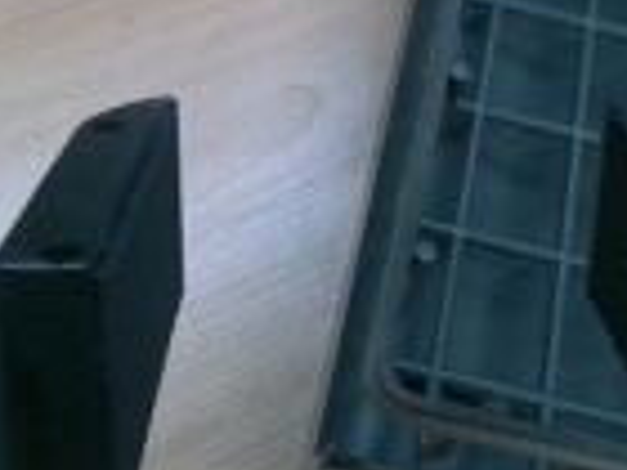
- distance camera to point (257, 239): 22.9cm
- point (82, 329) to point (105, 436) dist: 0.9cm
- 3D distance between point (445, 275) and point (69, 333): 15.9cm
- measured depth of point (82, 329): 7.6cm
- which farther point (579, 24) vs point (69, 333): point (579, 24)
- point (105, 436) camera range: 7.9cm
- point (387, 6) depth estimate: 25.5cm
